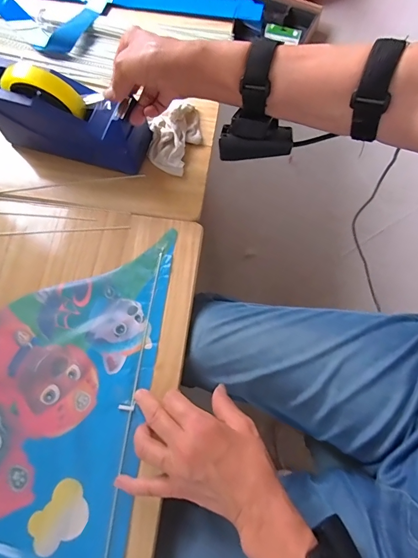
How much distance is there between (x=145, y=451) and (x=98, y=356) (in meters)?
0.12

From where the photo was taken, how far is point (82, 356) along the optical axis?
0.43m

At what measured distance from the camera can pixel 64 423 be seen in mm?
414

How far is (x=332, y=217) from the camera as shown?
903 mm

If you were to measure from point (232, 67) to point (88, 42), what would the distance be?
38.7 cm

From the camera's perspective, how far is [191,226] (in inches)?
18.86

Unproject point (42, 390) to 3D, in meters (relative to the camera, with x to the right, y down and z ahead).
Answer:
(-0.192, 0.128, 0.424)

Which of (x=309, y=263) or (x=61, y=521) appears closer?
(x=61, y=521)

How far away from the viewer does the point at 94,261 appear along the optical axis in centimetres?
46.6

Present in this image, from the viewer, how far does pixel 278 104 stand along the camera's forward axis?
31.8 centimetres

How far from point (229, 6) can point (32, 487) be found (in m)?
0.72

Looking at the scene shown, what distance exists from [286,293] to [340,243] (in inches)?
7.50

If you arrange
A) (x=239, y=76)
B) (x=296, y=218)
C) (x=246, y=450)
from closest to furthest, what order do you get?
(x=239, y=76) < (x=246, y=450) < (x=296, y=218)

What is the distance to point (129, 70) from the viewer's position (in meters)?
0.35

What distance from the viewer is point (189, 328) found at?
44.7 cm

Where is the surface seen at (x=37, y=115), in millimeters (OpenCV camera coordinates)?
(-212, -202, 430)

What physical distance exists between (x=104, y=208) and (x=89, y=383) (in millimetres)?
223

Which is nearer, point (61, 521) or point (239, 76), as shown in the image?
point (239, 76)

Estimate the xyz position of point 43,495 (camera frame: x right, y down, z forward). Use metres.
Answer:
(-0.177, 0.229, 0.400)

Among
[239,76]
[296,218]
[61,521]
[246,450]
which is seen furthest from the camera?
[296,218]

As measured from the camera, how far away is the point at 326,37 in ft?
3.97

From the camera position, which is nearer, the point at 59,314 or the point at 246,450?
the point at 246,450

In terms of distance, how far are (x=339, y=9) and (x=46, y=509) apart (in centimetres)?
156.0
